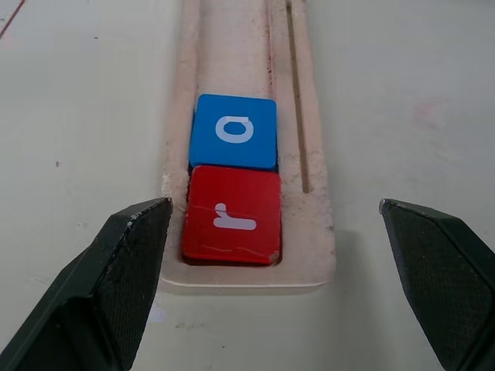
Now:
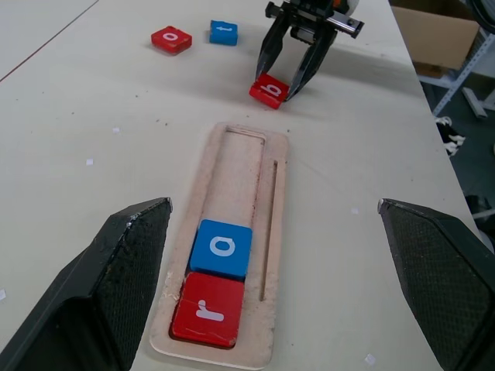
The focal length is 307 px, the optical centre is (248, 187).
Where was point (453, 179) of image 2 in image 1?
out of view
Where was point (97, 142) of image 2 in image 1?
out of view
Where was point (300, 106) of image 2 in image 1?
out of view
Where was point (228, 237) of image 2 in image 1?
moved
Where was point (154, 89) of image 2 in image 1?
out of view
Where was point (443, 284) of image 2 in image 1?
on the gripper
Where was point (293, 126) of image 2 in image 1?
out of view
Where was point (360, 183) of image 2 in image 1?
out of view
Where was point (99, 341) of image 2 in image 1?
on the gripper
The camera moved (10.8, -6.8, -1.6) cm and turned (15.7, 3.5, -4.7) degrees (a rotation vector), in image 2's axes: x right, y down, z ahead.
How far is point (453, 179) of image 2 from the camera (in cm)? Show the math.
Match in image 1: out of view, so can't triangulate
Estimated depth ≈ 25.3 cm
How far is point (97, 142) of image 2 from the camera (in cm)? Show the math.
Match in image 1: out of view, so can't triangulate
Estimated depth ≈ 21.5 cm
